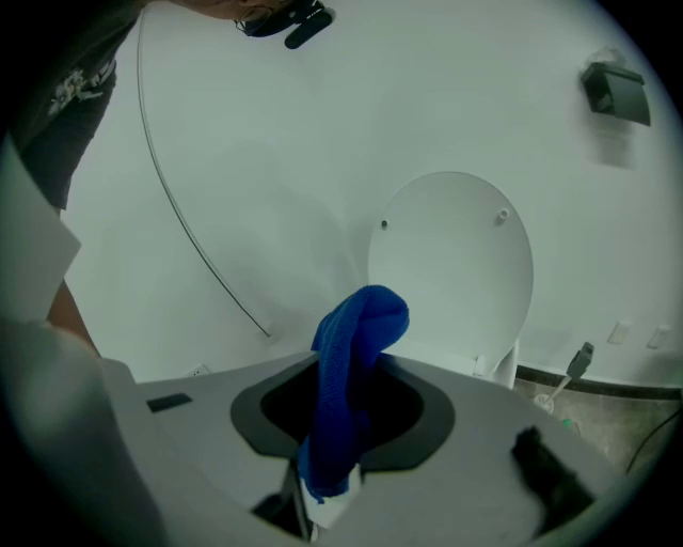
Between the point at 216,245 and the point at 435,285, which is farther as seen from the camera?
the point at 216,245

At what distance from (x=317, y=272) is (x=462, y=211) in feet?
2.164

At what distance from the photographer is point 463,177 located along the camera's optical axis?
0.723ft

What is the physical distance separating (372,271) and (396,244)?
101mm

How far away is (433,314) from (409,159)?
20.28 inches

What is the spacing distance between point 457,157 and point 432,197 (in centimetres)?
27.7

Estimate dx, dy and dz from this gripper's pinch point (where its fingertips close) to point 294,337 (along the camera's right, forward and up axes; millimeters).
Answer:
(-230, 624, -258)

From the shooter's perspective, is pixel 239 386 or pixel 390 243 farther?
pixel 390 243

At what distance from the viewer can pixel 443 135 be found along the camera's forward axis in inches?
14.11

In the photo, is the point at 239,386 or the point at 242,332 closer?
the point at 239,386

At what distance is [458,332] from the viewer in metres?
0.292

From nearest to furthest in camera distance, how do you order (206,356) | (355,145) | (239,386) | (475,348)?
(239,386) < (475,348) < (206,356) < (355,145)

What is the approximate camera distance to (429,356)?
0.326 metres

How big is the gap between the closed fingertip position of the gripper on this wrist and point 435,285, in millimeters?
296

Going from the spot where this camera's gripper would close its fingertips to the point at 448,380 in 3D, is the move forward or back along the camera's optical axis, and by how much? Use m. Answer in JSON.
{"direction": "back", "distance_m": 0.049}

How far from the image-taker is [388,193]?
596mm

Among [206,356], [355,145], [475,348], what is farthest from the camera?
[355,145]

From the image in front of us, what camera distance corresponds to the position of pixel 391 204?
0.347m

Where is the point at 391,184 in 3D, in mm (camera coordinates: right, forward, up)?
(188, 571, 345)

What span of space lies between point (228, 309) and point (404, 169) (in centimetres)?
83.5

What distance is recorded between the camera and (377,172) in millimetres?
590

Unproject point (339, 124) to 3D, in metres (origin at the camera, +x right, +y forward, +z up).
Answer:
(-0.015, 0.589, 0.683)

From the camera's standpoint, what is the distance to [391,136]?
0.476 m

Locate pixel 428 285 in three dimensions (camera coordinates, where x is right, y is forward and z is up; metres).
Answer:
(0.188, 0.330, -0.029)

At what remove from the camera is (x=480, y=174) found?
0.342 metres

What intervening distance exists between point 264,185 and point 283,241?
0.818ft

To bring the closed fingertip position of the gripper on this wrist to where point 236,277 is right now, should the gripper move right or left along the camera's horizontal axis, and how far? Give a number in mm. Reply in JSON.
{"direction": "left", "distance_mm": 397}
